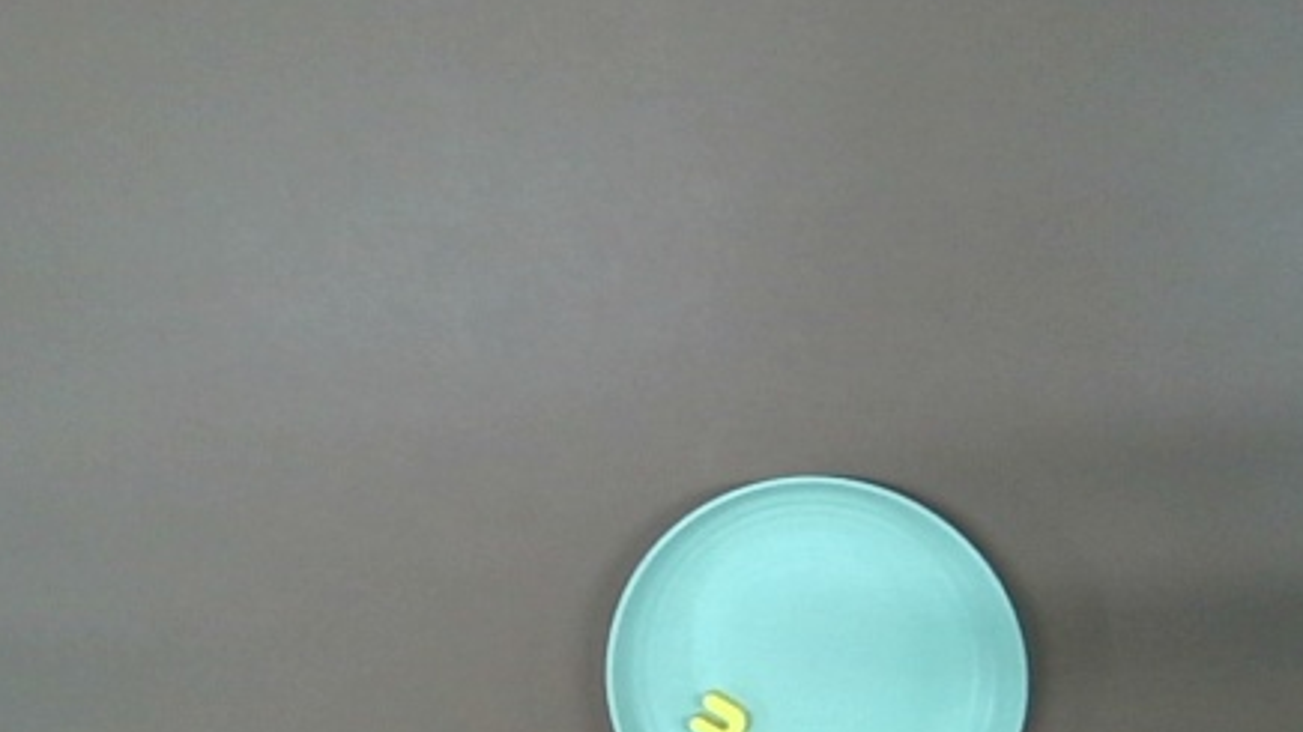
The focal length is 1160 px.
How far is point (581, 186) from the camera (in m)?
0.564
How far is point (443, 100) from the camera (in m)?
0.569
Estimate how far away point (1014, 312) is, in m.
0.542
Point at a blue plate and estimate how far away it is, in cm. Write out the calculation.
Location: (817, 646)
Opposite edges: (608, 679), (1026, 679)
Span in pixels = 1026 - 608 = 418 px
Actual span ~ 19.8 cm
Distance = focal length * actual span / span in pixels = 1160 * 19.8 / 418 = 54.9 cm
